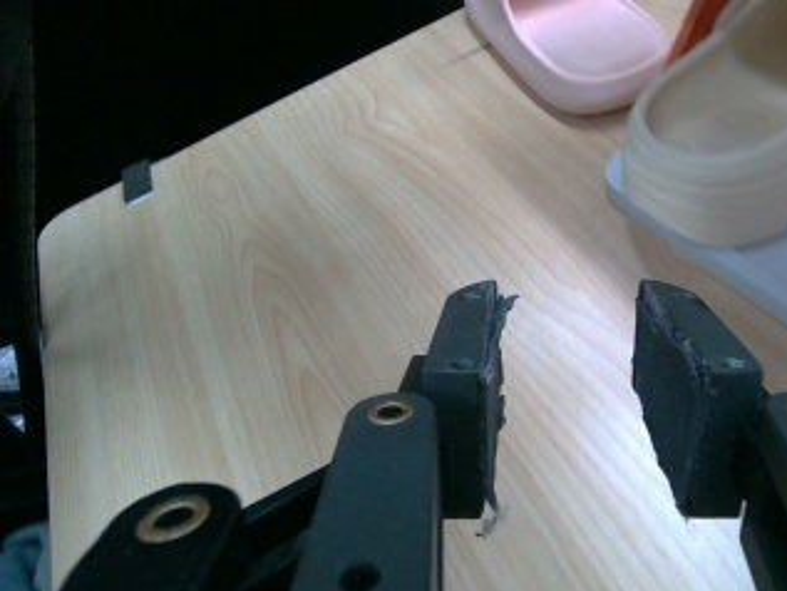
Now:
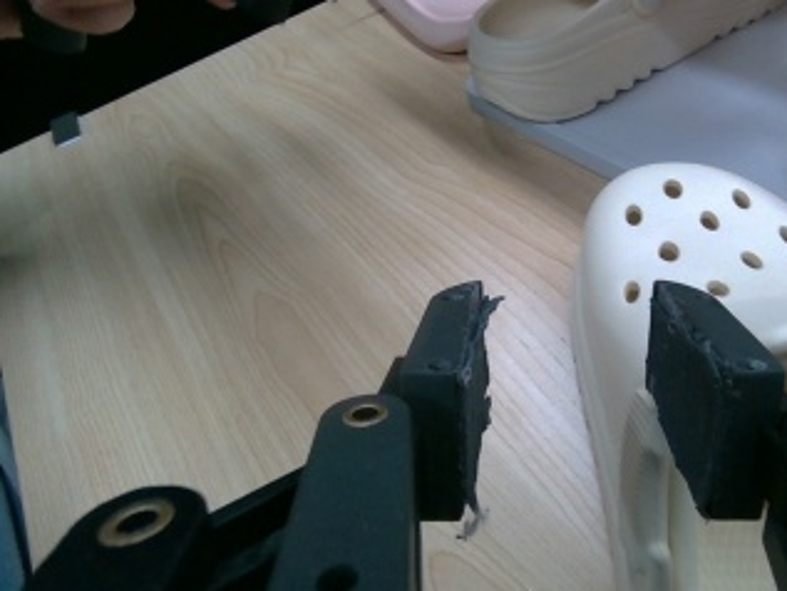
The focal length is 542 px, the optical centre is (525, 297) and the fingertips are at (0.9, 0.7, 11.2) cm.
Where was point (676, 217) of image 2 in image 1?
out of view
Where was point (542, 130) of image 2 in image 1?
[716, 259]
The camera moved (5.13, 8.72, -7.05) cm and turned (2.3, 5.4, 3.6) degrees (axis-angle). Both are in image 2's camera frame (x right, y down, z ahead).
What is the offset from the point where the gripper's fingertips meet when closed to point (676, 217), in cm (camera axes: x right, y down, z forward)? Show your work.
Match in image 1: out of view, so can't triangulate
Estimated depth ≈ 18.7 cm
Right of the camera = (x − centre x) × depth / focal length = (676 − 525) × 18.7 / 542 = 5.2 cm
Down from the camera = (y − centre y) × depth / focal length = (217 − 297) × 18.7 / 542 = -2.8 cm
Offset = (right, down, depth) − fingertips = (5.2, -2.8, 18.7) − (0.9, 0.7, 11.2) = (4.3, -3.5, 7.5) cm
Between the fingers? no
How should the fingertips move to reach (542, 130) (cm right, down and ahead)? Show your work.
Match in image 1: (716, 259)
Lens distortion: small
Without the rotation = (716, 259) rotated by (-2.3, -5.4, -3.6) degrees = (658, 272)
Parallax in y = 272 − 130 = 142 px
Pixels from centre = 272 − 297 = -25 px
Depth = (focal length × move down − pixels from centre × move ahead) / parallax = (542 × 8.72 − (-25) × (-7.05)) / 142 = (4726.24 − 176.25) / 142 = 4549.99 / 142 = 32.0 cm
Right of the camera = (x − centre x) × depth / focal length = (542 − 525) × 32.0 / 542 = 1.0 cm
Down from the camera = (y − centre y) × depth / focal length = (130 − 297) × 32.0 / 542 = -9.9 cm
Offset = (right, down, depth) − fingertips = (1.0, -9.9, 32.0) − (0.9, 0.7, 11.2) = (0.1, -10.6, 20.8) cm
Between the fingers? no
